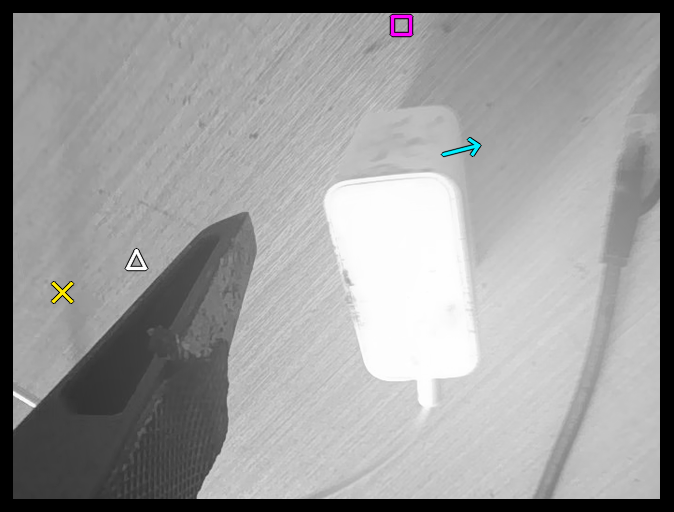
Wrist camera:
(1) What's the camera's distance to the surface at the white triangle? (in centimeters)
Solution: 20.8 cm
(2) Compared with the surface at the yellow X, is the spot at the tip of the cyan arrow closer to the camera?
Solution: yep
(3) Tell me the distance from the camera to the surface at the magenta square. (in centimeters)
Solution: 16.7 cm
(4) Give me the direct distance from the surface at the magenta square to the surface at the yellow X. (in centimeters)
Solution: 14.3 cm
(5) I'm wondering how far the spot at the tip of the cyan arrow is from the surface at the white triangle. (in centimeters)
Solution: 11.6 cm
